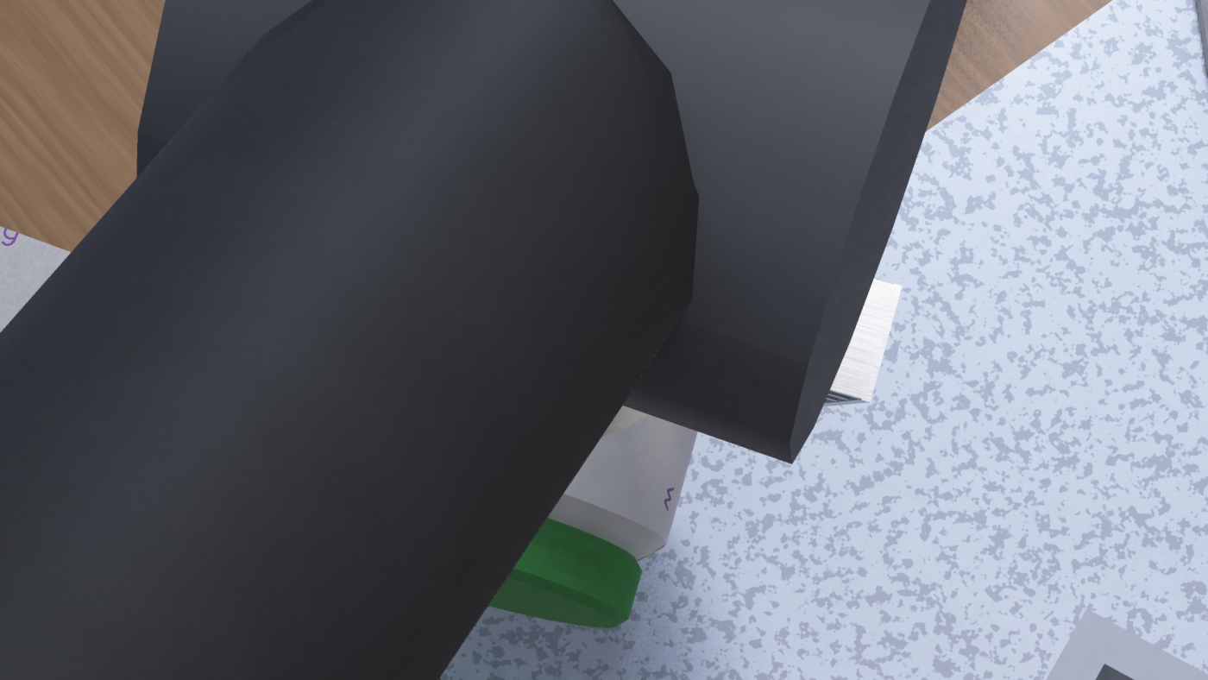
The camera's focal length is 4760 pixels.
### Depth of the spot at pixel [1179, 265] from the viewer?
1.154 m.

### Which is closer to the camera if you compare the spot at pixel [556, 519] and the spot at pixel [952, 125]?
The spot at pixel [556, 519].

### Find the distance between the spot at pixel [99, 450] and the camera.
0.602 m.

### Could you estimate how far the spot at pixel [1128, 80] is from the camera?
1.173 m.

### Camera distance of the spot at pixel [814, 497]?
1.129 m.

### What's the spatial distance between the spot at pixel [1128, 80] and the spot at pixel [1179, 265]?
0.051 m.

### Along the viewing direction, how far away is the spot at pixel [1179, 386]?
1.142 m.

